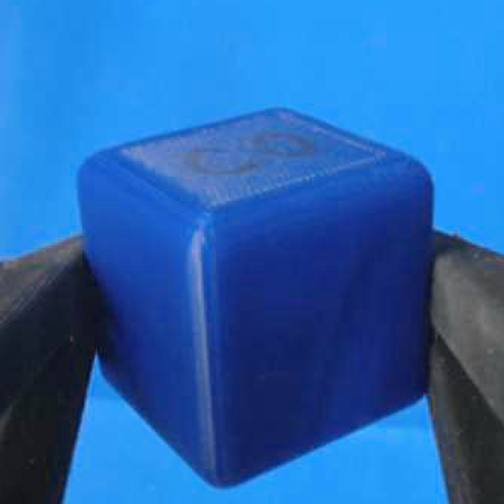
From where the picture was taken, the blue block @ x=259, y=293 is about 12.0 cm away.
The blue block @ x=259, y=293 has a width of 4.4 cm.
